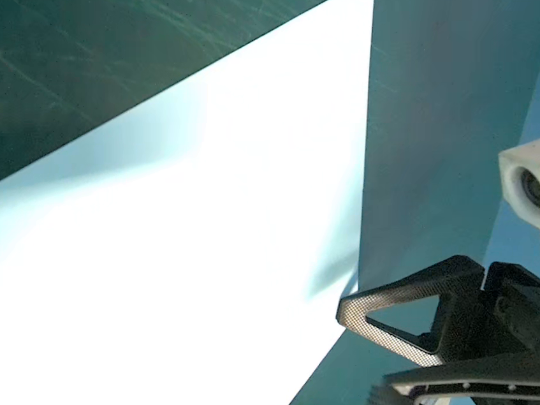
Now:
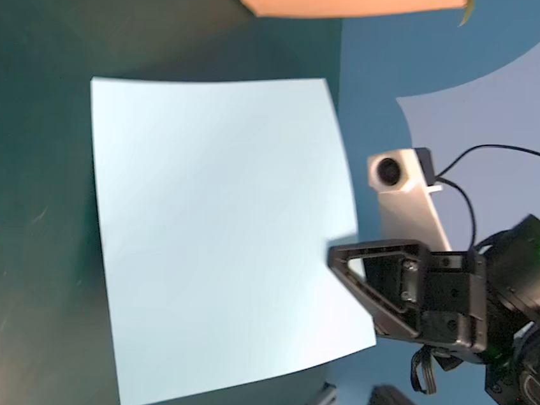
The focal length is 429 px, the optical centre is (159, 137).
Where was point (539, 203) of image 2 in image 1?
out of view
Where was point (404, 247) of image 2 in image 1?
moved
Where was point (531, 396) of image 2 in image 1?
out of view
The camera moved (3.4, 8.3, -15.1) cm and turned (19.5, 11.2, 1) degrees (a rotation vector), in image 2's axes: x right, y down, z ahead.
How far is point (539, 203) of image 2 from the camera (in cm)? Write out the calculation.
Same point in image 1: out of view, so can't triangulate
Depth ≈ 55.4 cm
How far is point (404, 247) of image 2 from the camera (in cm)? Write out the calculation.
Same point in image 1: it moved, so can't triangulate
Depth ≈ 30.5 cm
